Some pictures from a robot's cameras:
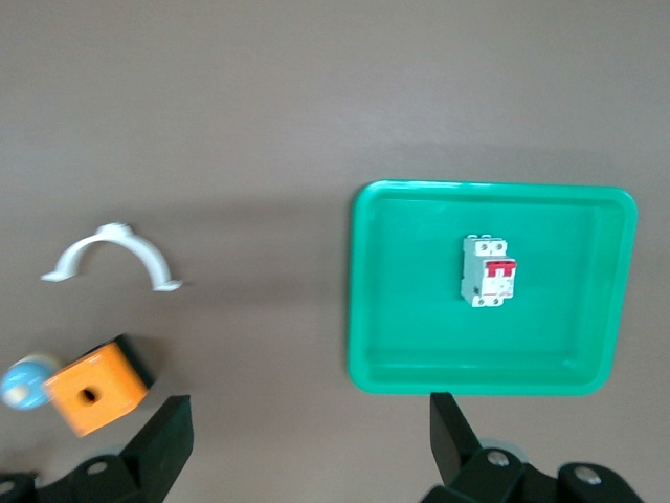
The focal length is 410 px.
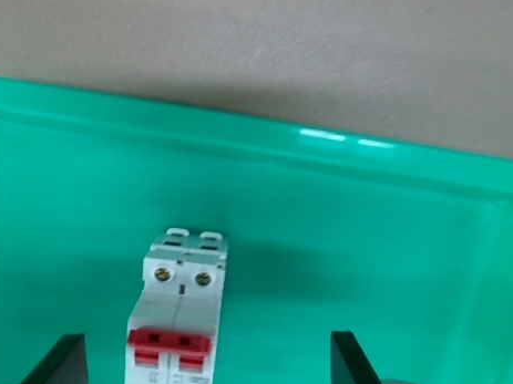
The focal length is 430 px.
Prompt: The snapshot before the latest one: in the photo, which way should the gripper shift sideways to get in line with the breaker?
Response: right

